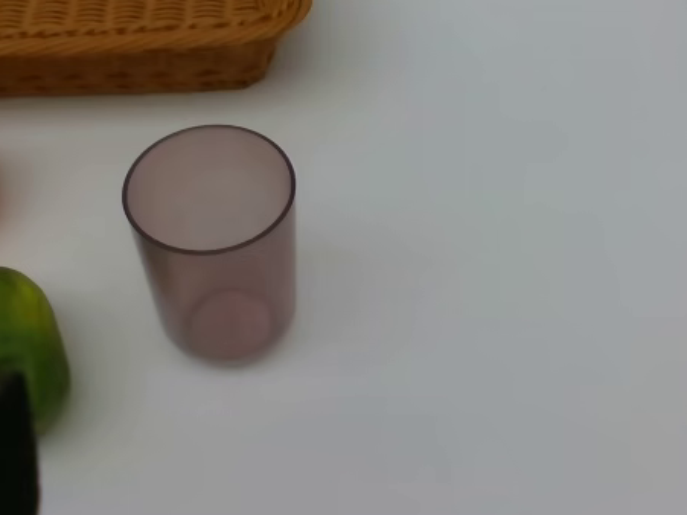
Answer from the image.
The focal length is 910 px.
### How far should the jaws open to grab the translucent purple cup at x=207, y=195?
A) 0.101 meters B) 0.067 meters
B) 0.067 meters

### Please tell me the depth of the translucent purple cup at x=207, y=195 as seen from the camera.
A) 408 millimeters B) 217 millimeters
A) 408 millimeters

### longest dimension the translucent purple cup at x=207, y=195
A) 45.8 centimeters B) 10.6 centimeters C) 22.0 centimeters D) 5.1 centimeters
B) 10.6 centimeters

